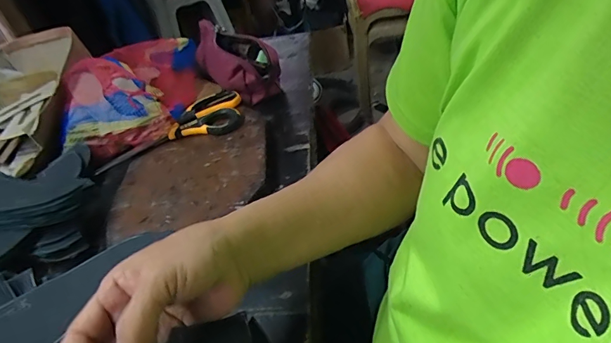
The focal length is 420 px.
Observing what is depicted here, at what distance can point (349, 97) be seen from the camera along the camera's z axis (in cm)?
187.0

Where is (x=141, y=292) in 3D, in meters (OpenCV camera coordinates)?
(-0.098, 0.072, 0.251)

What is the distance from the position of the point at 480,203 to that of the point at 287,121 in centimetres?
38.7

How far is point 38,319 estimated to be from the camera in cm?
35.4

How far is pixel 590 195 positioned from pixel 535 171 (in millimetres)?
23

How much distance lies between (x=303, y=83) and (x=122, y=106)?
25.8 centimetres

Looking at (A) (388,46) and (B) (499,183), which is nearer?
(B) (499,183)

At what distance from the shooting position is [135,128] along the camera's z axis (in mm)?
549

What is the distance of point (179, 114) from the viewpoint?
563 mm

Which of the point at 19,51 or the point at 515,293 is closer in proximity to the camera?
the point at 515,293

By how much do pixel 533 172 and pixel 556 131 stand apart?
0.84 inches

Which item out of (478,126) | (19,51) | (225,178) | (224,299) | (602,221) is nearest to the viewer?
(602,221)

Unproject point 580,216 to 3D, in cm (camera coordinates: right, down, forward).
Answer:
(11.9, 2.0, 18.3)

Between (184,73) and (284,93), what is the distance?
16.0 centimetres

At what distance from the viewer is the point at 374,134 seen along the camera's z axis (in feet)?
1.306

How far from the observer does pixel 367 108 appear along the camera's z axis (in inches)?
64.50

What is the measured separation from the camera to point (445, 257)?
0.236 metres

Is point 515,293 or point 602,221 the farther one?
point 515,293

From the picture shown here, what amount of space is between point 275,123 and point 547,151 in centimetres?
41.7

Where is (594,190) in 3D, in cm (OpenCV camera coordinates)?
(12.0, 0.8, 17.5)

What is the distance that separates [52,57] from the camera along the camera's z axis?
81.7 cm

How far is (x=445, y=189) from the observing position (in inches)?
9.31

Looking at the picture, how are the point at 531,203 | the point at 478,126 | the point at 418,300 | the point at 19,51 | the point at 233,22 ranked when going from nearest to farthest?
the point at 531,203 < the point at 478,126 < the point at 418,300 < the point at 19,51 < the point at 233,22
